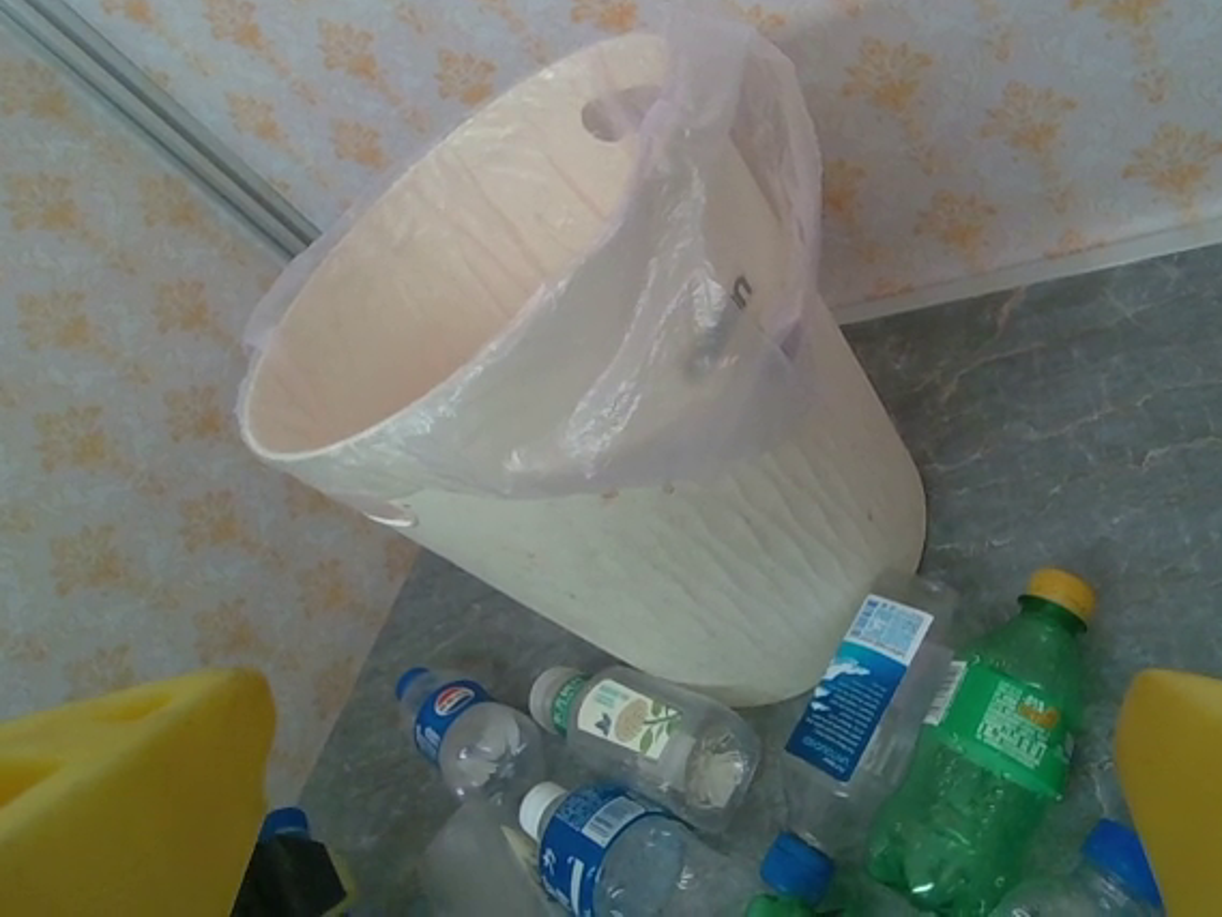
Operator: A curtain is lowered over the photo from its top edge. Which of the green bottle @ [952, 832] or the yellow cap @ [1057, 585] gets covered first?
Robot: The yellow cap
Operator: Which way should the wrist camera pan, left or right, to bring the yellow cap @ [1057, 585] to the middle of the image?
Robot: Right
